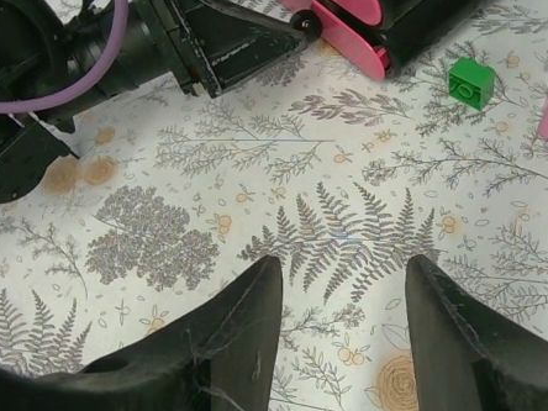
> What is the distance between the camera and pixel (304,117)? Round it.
It's roughly 19 inches from the lens.
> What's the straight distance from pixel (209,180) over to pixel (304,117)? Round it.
Best guess: 4 inches.
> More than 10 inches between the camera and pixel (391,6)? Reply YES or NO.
YES
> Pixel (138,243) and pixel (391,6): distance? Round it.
It's about 11 inches.
